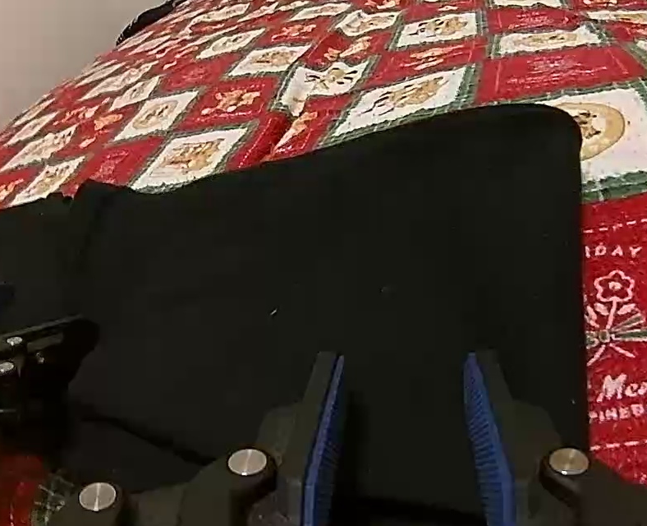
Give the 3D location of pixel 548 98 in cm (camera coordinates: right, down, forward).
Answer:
(10.4, -7.7, 21.1)

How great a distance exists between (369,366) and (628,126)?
0.454 feet

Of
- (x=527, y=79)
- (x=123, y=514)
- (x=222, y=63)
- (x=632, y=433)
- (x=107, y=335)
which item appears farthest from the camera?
(x=222, y=63)

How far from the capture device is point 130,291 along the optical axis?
0.209m

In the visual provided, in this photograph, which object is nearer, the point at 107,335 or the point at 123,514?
the point at 123,514

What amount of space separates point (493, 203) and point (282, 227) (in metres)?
0.076

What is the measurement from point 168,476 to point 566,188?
0.498 feet

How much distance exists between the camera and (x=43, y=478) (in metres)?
0.172

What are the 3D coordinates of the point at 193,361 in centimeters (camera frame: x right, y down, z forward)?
(-4.4, 3.3, 16.4)

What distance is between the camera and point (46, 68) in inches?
67.44

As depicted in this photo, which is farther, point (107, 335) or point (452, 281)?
point (107, 335)

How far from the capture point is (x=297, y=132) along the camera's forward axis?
0.321 metres

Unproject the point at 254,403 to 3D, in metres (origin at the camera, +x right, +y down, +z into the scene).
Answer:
(-0.021, 0.040, 0.142)

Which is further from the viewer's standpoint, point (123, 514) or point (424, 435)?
point (424, 435)

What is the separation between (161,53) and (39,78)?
133.7cm

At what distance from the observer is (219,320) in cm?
17.0

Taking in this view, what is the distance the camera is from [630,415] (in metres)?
0.098

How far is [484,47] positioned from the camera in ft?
1.126

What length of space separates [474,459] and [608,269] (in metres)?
0.068

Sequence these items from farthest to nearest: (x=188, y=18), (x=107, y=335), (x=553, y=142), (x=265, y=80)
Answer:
(x=188, y=18)
(x=265, y=80)
(x=107, y=335)
(x=553, y=142)

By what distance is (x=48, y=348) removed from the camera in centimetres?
17.7

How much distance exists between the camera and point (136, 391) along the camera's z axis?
0.166 metres

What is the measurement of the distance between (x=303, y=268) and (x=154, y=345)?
64 mm
